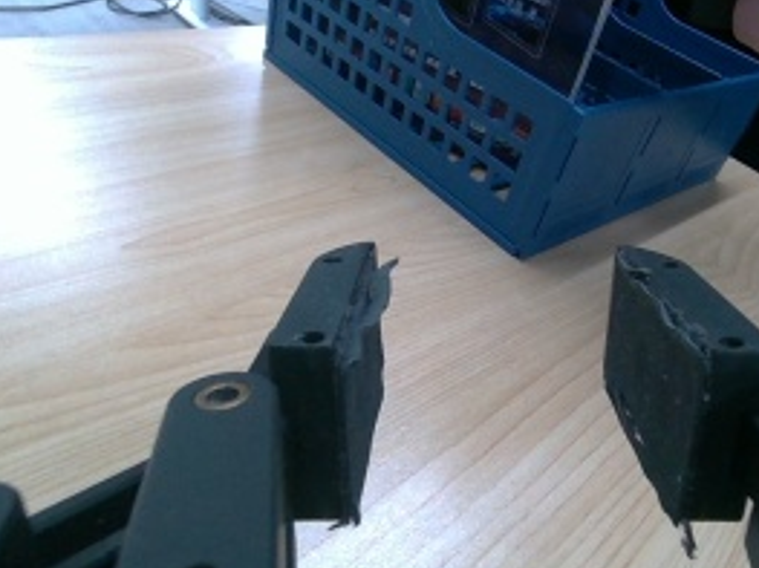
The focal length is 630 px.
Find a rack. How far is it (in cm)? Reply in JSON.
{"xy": [593, 145], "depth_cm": 31.4}
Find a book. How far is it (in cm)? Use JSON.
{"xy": [538, 4], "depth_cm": 32.0}
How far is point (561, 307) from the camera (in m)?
0.321
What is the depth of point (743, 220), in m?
0.458
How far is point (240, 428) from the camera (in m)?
0.070
